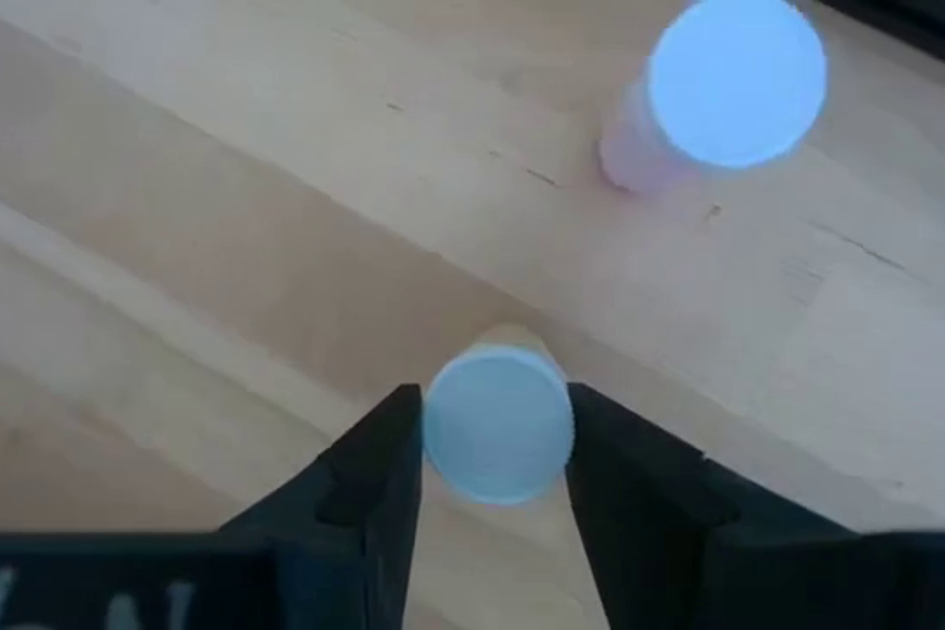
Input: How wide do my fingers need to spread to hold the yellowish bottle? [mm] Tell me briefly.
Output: 28mm wide.
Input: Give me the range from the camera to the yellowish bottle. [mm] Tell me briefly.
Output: About 96mm.
